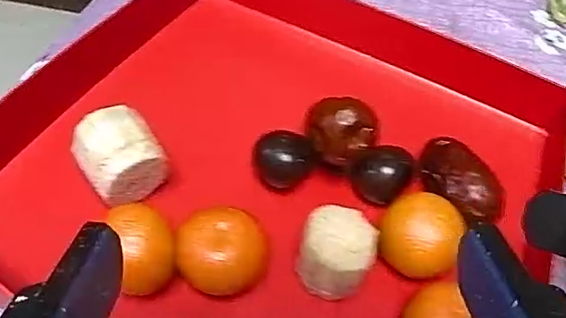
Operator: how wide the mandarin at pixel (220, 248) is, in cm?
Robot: 3 cm
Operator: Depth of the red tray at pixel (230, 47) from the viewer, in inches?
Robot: 12 in
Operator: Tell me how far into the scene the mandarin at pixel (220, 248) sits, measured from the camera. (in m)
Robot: 0.19 m
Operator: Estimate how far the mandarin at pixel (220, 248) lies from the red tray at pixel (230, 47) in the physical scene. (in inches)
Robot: 6 in
